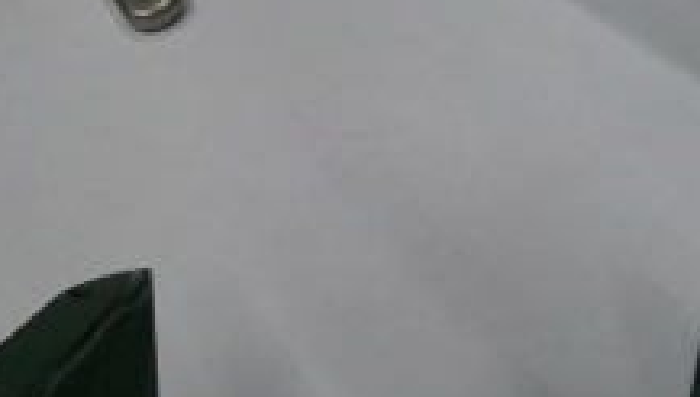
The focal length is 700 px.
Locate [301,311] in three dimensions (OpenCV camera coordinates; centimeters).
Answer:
(-0.9, 2.2, 13.6)

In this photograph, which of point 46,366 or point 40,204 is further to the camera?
point 40,204

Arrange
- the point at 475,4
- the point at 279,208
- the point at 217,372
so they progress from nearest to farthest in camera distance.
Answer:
1. the point at 217,372
2. the point at 279,208
3. the point at 475,4

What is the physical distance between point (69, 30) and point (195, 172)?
7.3 centimetres

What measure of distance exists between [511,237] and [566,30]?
0.226 ft

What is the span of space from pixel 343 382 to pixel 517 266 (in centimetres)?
4.2

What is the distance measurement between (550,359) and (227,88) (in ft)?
0.343

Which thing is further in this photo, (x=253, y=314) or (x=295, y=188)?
(x=295, y=188)

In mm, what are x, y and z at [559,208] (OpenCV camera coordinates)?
(44, 2, 147)

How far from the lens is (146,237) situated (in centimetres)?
15.2

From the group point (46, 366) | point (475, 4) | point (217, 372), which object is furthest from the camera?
point (475, 4)

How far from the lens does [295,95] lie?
177mm

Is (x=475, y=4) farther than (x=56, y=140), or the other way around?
(x=475, y=4)

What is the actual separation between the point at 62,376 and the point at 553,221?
0.106 meters

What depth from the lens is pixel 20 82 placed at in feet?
0.625

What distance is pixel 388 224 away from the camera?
148 mm

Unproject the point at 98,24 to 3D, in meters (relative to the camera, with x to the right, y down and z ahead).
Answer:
(-0.072, -0.049, 0.205)

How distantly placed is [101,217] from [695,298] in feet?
0.407

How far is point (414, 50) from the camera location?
0.184 meters

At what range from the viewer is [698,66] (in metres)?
0.171

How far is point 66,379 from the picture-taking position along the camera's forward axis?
2.59 inches

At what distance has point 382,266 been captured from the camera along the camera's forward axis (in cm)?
14.1

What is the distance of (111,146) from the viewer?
17.2 cm
